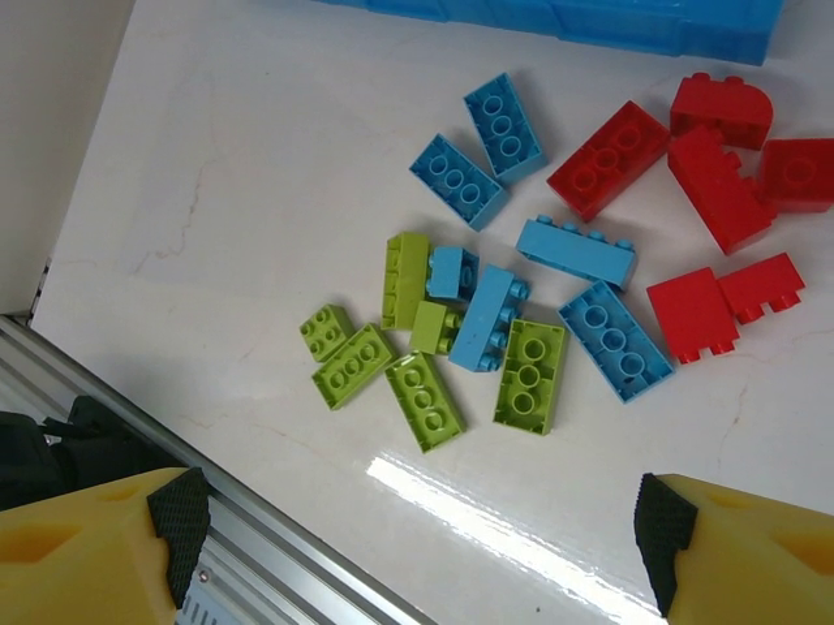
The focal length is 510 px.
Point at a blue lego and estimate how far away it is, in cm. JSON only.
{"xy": [618, 345], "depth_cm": 28.6}
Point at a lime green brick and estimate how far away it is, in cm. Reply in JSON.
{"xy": [366, 352], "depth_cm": 36.8}
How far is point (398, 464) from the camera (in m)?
0.35
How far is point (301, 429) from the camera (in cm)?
39.5
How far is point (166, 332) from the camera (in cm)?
47.8
